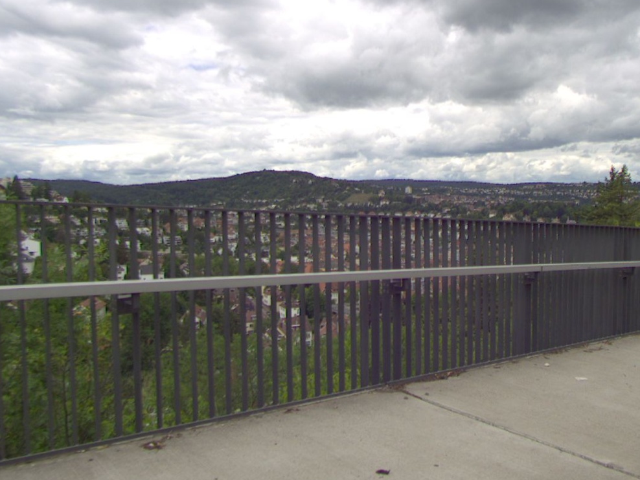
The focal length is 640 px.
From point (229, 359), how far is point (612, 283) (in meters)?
33.2

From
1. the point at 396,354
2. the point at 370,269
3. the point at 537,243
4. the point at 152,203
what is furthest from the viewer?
the point at 396,354

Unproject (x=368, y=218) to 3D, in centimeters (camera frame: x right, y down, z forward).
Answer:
(37, -16, 487)

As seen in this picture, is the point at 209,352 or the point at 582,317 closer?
the point at 582,317

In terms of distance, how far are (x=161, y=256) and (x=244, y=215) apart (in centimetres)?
62

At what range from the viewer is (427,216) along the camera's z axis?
17.3 ft

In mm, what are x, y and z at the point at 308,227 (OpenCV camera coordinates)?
(-77, -84, 4411)

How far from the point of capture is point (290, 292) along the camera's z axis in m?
4.45

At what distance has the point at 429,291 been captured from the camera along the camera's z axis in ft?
17.6

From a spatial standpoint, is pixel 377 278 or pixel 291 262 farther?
pixel 377 278

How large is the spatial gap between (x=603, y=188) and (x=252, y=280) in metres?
76.9

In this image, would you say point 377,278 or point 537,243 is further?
point 537,243

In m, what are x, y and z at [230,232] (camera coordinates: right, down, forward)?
(-0.56, -0.05, 4.13)

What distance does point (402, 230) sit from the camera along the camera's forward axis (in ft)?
16.5

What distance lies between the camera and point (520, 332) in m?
6.15

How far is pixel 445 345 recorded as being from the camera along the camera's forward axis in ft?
53.4

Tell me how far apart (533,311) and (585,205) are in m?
73.6

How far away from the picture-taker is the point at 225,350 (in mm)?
39487

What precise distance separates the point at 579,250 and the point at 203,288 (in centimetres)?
454

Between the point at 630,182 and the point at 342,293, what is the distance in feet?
229

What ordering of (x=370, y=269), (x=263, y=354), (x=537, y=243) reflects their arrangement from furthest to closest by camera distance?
(x=263, y=354), (x=537, y=243), (x=370, y=269)

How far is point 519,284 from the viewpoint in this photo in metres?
6.21

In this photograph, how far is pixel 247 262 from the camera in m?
4.20
